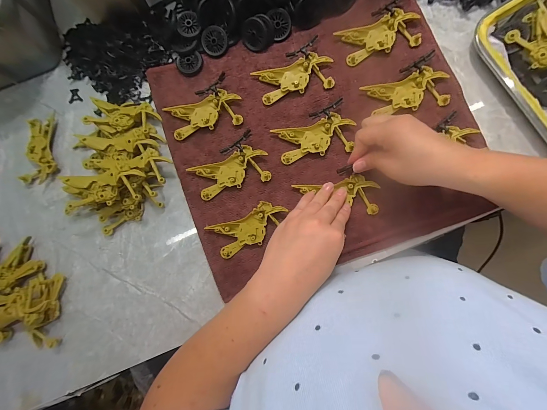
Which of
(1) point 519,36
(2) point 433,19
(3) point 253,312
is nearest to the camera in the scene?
(3) point 253,312

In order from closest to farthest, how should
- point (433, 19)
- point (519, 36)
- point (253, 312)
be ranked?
point (253, 312)
point (519, 36)
point (433, 19)

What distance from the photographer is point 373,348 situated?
0.194 metres

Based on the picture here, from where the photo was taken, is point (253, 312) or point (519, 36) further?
point (519, 36)

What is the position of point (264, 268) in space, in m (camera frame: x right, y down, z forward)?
(-0.009, 0.062, 0.246)

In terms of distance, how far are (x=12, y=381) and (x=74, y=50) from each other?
496 millimetres

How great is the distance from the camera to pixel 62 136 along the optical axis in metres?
0.369

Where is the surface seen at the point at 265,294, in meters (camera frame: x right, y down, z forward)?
(-0.008, 0.083, 0.231)

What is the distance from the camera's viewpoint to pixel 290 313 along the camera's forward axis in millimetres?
235

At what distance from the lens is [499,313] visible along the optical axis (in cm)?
19.4

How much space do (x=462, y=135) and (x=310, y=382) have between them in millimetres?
328

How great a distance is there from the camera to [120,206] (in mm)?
338

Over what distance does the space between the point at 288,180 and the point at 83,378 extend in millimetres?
388

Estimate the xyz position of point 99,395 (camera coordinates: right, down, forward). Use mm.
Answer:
(-500, 546, 717)

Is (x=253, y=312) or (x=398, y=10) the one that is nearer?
(x=253, y=312)

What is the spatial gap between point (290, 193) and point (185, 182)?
0.146m

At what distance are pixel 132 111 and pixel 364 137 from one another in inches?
12.07

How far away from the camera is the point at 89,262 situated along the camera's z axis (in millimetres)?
353

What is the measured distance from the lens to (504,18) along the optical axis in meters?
0.327

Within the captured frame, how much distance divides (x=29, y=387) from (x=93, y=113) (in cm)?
40.4

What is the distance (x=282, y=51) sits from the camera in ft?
1.148

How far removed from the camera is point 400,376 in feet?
0.569

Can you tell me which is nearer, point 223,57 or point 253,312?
point 253,312
